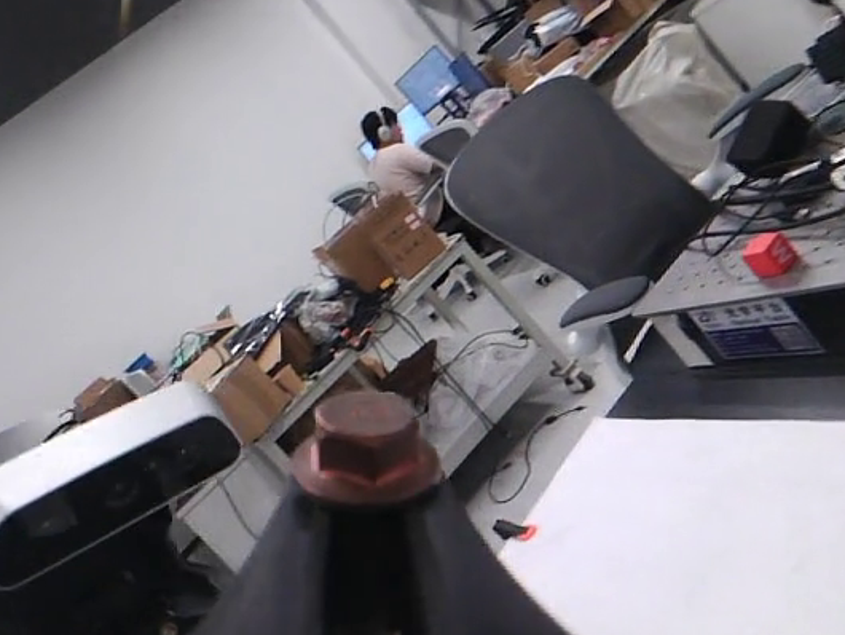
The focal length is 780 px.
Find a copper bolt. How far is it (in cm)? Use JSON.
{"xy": [367, 453], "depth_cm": 9.9}
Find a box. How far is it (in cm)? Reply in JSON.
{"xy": [249, 398], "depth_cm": 235.3}
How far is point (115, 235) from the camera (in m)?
3.834
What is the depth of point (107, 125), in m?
3.923
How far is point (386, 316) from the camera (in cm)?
248.7
